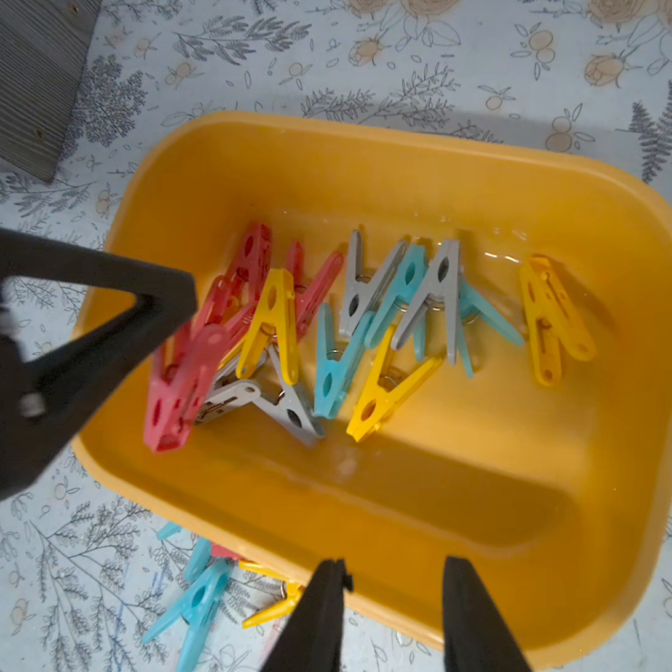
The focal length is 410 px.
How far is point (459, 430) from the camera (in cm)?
20.6
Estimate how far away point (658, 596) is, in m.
0.177
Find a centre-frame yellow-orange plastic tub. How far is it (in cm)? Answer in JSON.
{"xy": [515, 475], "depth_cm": 19.7}
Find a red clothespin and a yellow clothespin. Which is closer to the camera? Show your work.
Red clothespin: pixel (248, 267), depth ≈ 23.8 cm
Yellow clothespin: pixel (552, 319), depth ≈ 18.9 cm
Comparison: 18.9 < 23.8
Answer: yellow clothespin
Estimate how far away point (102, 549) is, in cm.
24.3
